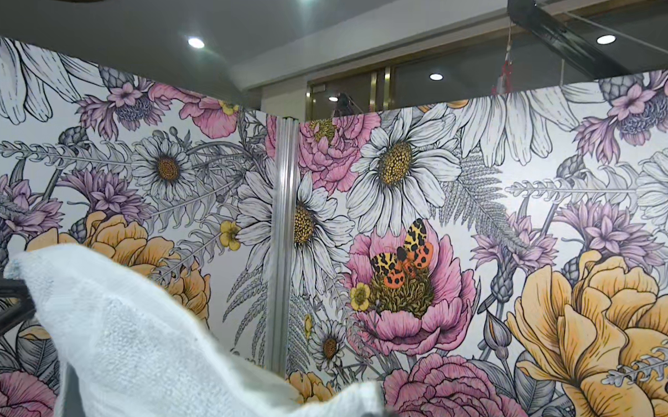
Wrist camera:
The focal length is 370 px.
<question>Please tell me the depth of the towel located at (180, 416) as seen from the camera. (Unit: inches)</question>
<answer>Somewhere near 5.3 inches.</answer>
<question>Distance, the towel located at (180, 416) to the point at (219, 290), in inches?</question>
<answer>About 30.7 inches apart.</answer>
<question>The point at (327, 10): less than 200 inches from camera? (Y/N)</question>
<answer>Y</answer>
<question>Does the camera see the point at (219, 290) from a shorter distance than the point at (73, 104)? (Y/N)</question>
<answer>N</answer>
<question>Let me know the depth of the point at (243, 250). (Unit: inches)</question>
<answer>Close to 36.1 inches.</answer>
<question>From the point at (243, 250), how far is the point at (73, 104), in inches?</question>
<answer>Roughly 16.1 inches in a straight line.</answer>
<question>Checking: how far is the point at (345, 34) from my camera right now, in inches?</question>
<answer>It's about 105.6 inches away.</answer>
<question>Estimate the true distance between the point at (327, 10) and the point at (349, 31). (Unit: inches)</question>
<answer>It's about 8.3 inches.</answer>
